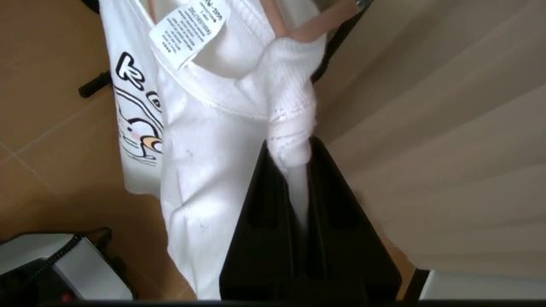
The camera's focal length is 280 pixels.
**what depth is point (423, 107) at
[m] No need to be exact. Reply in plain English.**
It's about 0.74 meters away.

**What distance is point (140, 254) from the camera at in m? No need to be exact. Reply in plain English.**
1.01 meters from the camera.

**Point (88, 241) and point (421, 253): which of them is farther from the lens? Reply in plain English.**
Point (421, 253), I'd say.

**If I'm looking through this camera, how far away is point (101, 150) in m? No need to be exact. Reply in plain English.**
The depth is 1.08 meters.

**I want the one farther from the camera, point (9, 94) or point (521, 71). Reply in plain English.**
Point (9, 94), I'd say.

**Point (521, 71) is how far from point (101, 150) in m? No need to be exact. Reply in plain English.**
Looks like 1.31 meters.

